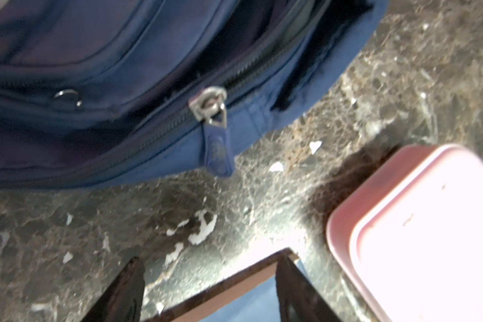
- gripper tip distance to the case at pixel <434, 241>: 12 cm
